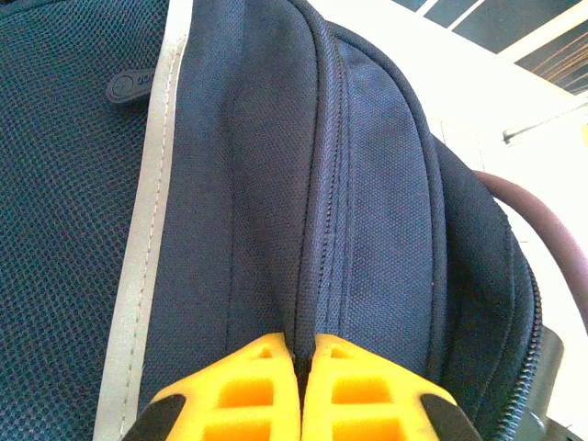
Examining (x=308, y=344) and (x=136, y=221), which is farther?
(x=136, y=221)

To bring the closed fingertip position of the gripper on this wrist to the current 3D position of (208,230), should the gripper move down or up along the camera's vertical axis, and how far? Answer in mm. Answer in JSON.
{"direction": "up", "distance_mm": 32}

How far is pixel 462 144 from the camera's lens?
24.10 inches

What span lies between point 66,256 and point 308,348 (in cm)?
8.8

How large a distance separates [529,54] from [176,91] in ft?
1.881

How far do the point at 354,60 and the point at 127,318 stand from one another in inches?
4.39

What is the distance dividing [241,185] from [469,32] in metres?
0.476

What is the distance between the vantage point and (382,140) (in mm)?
118

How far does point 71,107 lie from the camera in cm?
13.6

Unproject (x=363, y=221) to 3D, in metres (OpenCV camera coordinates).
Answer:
(0.021, 0.000, 0.109)

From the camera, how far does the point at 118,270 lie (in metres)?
0.118

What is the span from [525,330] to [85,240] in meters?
0.145

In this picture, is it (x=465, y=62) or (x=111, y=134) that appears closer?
(x=111, y=134)

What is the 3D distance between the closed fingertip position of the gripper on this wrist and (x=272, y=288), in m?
0.020

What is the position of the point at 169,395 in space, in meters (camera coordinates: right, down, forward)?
(-0.022, 0.031, 0.064)

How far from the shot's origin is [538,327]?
0.368 feet

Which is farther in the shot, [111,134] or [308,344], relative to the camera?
[111,134]

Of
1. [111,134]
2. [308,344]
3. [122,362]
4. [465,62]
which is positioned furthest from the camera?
[465,62]

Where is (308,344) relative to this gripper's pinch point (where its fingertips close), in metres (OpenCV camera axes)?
(0.002, -0.006, -0.011)

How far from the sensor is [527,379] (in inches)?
4.37

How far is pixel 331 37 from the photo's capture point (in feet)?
0.349

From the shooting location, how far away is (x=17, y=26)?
0.143 meters

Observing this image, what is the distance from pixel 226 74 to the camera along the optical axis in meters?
0.125

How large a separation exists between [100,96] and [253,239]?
85 mm

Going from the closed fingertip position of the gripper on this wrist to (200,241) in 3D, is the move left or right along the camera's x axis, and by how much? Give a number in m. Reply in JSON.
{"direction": "left", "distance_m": 0.030}

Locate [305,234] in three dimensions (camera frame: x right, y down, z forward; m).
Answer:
(0.003, 0.003, 0.092)

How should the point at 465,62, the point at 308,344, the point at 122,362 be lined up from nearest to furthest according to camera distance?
the point at 308,344
the point at 122,362
the point at 465,62
